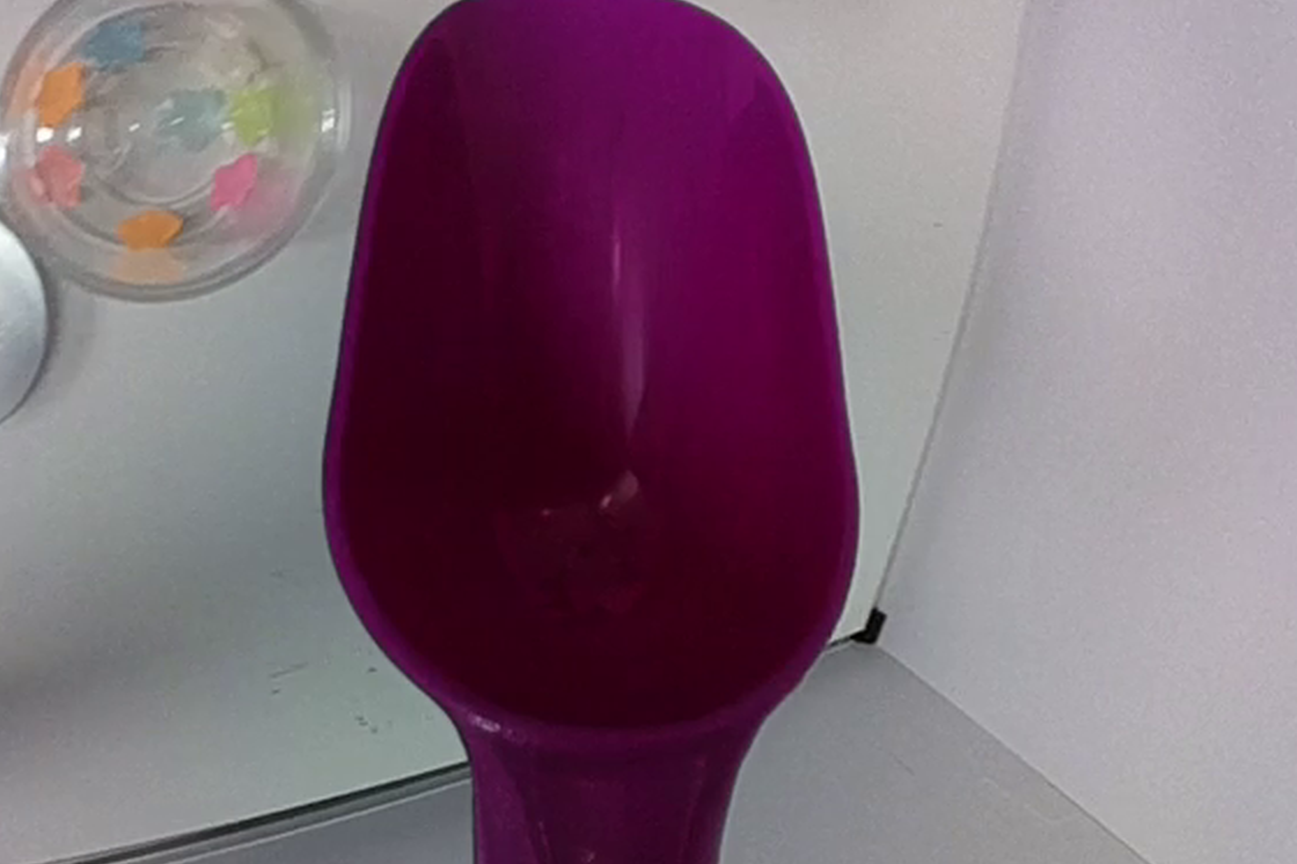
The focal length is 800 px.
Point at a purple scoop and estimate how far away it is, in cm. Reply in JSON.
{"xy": [594, 492], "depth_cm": 11.0}
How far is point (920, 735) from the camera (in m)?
0.56
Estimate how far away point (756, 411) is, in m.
0.09
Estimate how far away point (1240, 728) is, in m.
0.39
